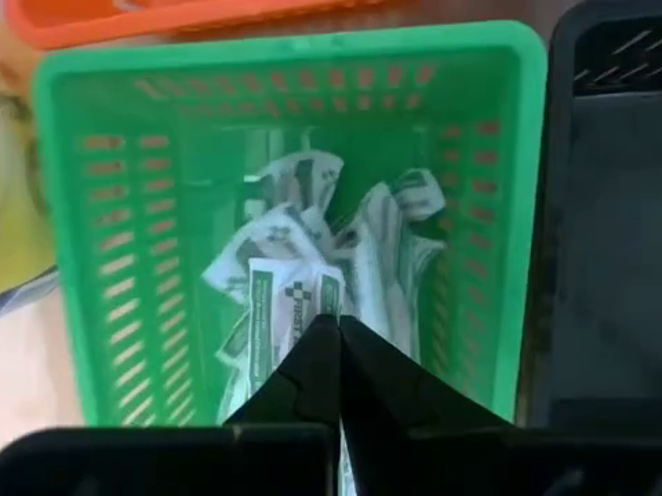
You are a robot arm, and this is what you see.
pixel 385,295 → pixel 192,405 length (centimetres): 8.5
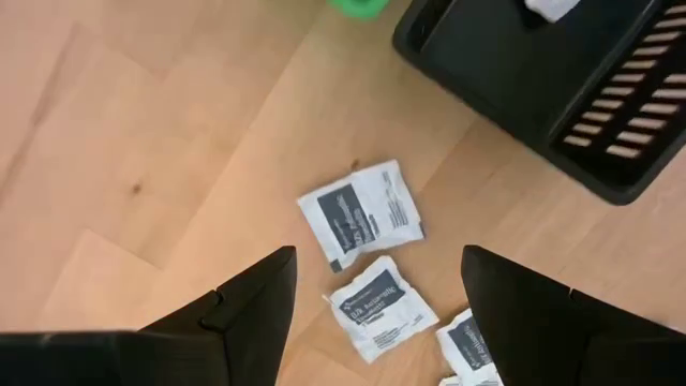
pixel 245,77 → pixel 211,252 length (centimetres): 9.5
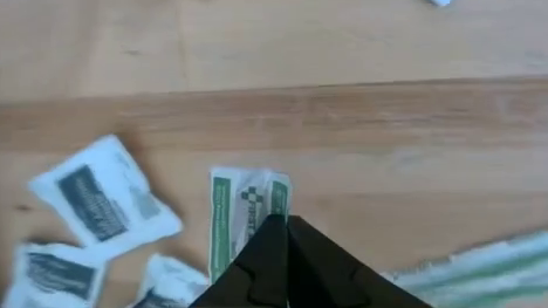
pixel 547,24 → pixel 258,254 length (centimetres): 13.1
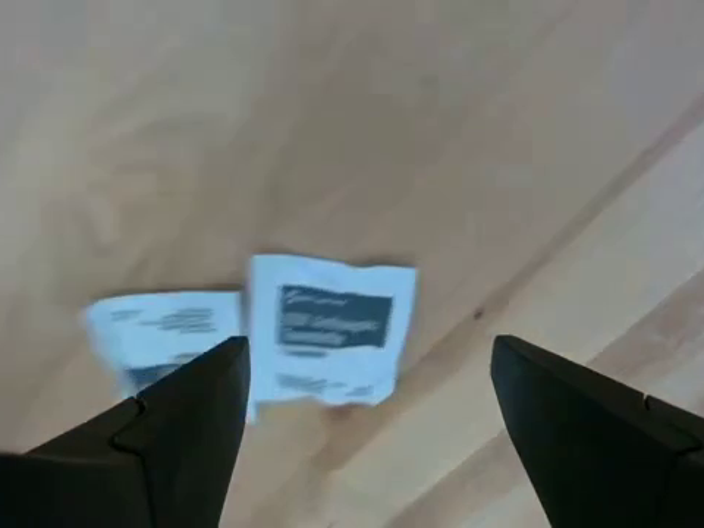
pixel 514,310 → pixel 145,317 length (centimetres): 12.0
